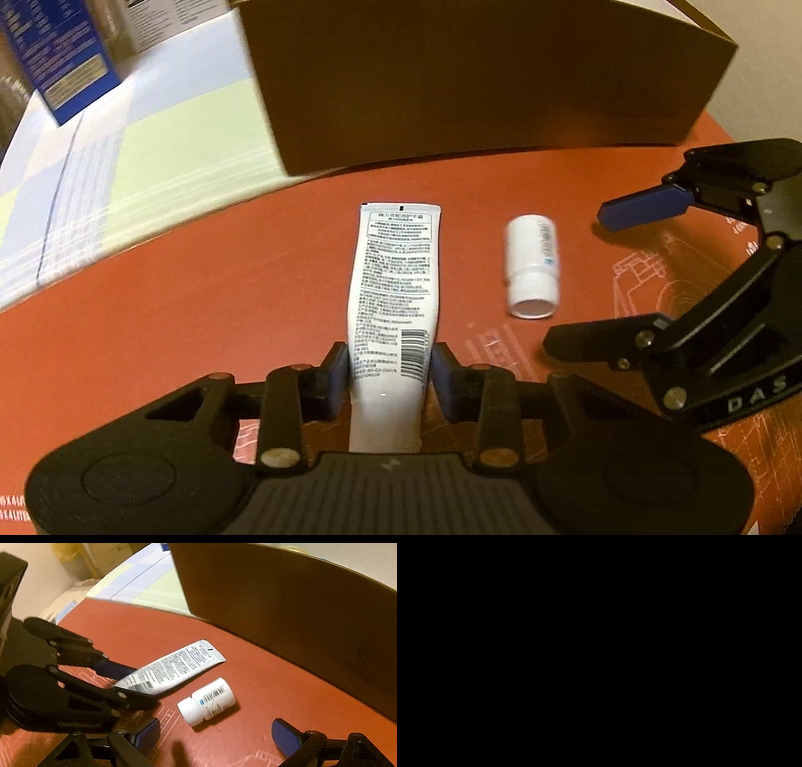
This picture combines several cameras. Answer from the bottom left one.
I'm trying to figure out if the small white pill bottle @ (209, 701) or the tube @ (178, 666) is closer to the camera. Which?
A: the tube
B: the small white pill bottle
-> B: the small white pill bottle
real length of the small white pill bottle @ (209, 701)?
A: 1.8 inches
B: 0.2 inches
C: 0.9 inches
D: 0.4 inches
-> A: 1.8 inches
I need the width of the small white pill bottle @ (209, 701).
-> 1.0 inches
